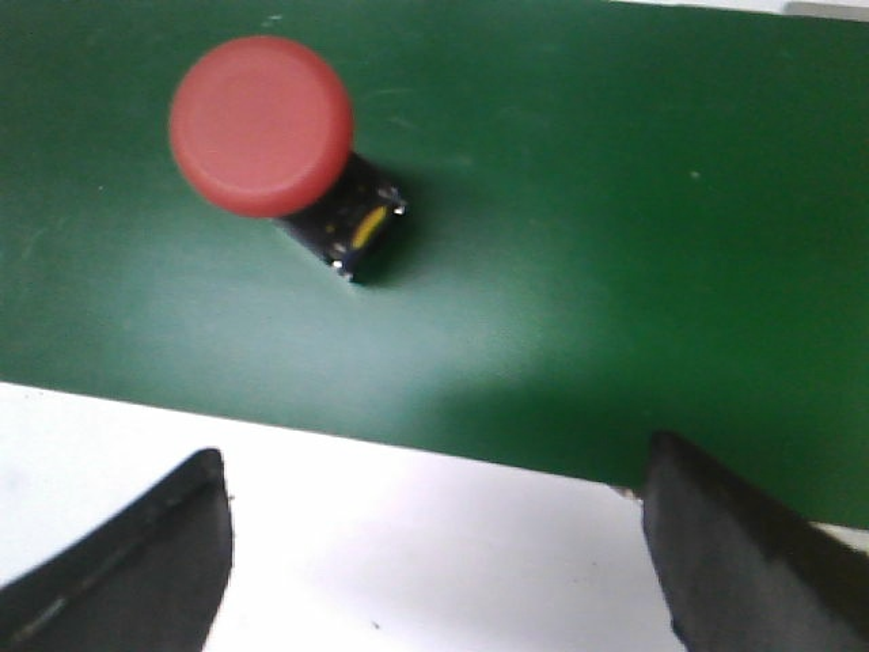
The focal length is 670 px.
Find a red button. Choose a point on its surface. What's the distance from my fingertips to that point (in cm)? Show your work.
Where the fingertips would meet: at (447, 493), depth: about 11.7 cm
Red button: at (261, 118), depth: about 12.9 cm
Ahead = object depth - fingertip depth = 12.9 - 11.7 = 1.2 cm
Right of the fingertips: about -3.5 cm
Down from the fingertips: about -6.9 cm
Total distance = sqrt(ahead^2 + right^2 + down^2) = sqrt(1.2^2 + (-3.5)^2 + (-6.9)^2) = 7.8 cm
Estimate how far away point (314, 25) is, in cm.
21.8
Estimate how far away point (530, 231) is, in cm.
20.5
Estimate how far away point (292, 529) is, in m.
0.27
